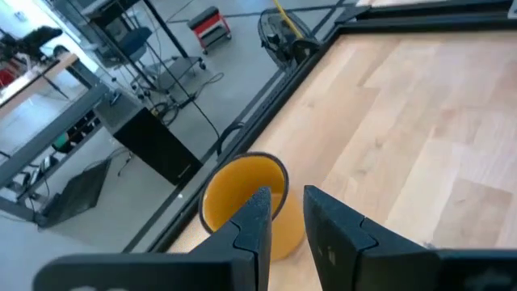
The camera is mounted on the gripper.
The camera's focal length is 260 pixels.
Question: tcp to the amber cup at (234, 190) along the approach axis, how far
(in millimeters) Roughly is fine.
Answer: 205 mm

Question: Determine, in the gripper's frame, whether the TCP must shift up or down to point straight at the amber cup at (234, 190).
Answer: down

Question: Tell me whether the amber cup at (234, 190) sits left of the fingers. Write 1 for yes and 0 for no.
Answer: 1

